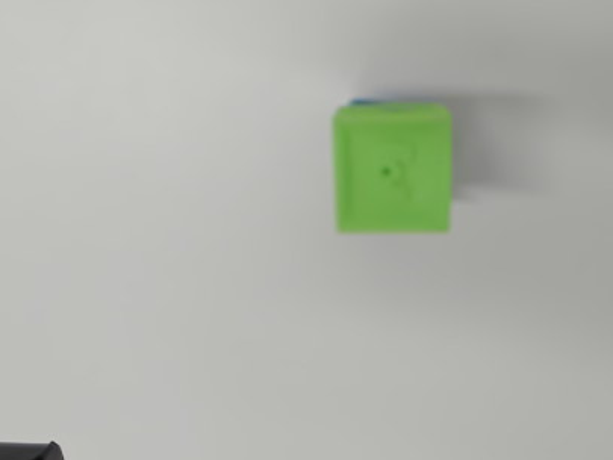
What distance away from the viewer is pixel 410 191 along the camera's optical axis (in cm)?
35.9

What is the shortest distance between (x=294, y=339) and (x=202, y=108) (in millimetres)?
154

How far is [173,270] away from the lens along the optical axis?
1.612ft

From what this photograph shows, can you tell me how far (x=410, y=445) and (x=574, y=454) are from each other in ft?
0.357

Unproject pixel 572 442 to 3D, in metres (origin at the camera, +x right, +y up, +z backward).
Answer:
(0.176, -0.141, -0.488)

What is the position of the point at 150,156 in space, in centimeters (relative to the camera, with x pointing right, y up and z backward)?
(-9.2, 4.4, -47.5)

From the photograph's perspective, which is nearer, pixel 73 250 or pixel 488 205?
pixel 488 205

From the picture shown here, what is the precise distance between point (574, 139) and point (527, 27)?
70 millimetres

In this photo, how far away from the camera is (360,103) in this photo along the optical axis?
438 millimetres

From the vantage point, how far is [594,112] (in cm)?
43.7

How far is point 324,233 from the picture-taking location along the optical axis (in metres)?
0.474

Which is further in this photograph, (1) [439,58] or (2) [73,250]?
(2) [73,250]

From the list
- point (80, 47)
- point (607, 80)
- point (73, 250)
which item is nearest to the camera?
point (607, 80)

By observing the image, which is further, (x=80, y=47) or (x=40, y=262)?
(x=40, y=262)

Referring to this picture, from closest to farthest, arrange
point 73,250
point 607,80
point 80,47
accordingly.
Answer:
point 607,80, point 80,47, point 73,250

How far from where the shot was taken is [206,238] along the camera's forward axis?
0.484 meters

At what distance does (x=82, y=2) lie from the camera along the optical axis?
0.458m

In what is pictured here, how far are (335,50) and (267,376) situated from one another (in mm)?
210

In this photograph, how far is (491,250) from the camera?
0.463 meters

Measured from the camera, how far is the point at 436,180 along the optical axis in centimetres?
35.6

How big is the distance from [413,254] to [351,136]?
5.38 inches

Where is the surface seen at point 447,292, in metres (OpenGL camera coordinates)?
(0.088, -0.039, -0.473)
